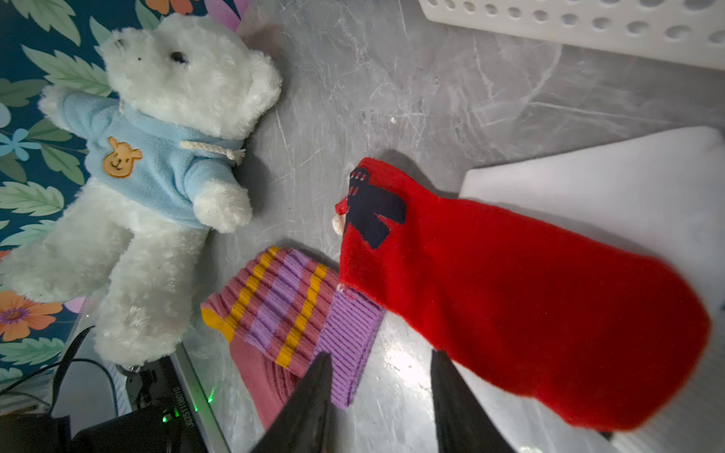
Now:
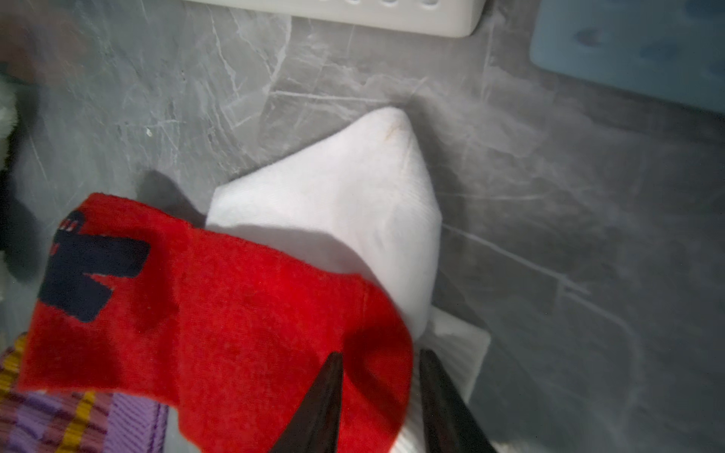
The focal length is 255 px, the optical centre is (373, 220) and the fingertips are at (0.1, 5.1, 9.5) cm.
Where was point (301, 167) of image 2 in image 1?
[571, 165]
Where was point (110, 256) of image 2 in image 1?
[389, 205]
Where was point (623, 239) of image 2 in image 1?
out of view
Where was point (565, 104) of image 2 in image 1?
out of view
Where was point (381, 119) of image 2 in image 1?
[694, 135]
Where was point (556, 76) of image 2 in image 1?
out of view
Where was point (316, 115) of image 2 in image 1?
[579, 125]
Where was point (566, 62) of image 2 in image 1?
out of view
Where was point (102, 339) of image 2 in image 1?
[380, 264]
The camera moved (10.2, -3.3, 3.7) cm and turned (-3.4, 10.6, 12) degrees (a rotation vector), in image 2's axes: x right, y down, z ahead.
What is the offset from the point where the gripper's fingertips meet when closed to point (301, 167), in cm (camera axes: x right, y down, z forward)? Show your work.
In image 1: (571, 165)
Lens distortion: small
Corrected for the turn = (571, 165) rotated by (3.4, -10.6, -12) degrees = (492, 124)
Shift in x = 492 - 301 = 191 px
Pixels from centre = 492 - 373 = 119 px
Depth = (focal length * move right - pixels from centre * move ahead) / shift = (255 * 10.2 - 119 * 3.7) / 191 = (2601 - 440.3) / 191 = 2160.7 / 191 = 11.3 cm
Right of the camera = (x - centre x) * depth / focal length = (301 - 373) * 11.3 / 255 = -3.2 cm
Down from the camera = (y - centre y) * depth / focal length = (167 - 220) * 11.3 / 255 = -2.3 cm
From the fingertips = (right, down, depth) - fingertips = (-3.2, -2.3, 11.3) - (0.1, 5.1, 9.5) = (-3.3, -7.4, 1.8) cm
Between the fingers? no
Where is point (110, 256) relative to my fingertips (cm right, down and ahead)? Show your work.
In image 1: (389, 205)
Lens distortion: small
Corrected for the turn = (389, 205) rotated by (3.4, -10.6, -12) degrees = (337, 192)
Shift in x = 337 - 110 = 227 px
Pixels from centre = 337 - 373 = -36 px
Depth = (focal length * move right - pixels from centre * move ahead) / shift = (255 * 10.2 - (-36) * 3.7) / 227 = (2601 - (-133.2)) / 227 = 2734.2 / 227 = 12.0 cm
Right of the camera ~ -12.5 cm
Down from the camera ~ 1.6 cm
From the fingertips = (right, down, depth) - fingertips = (-12.5, 1.6, 12.0) - (0.1, 5.1, 9.5) = (-12.6, -3.5, 2.5) cm
Between the fingers? no
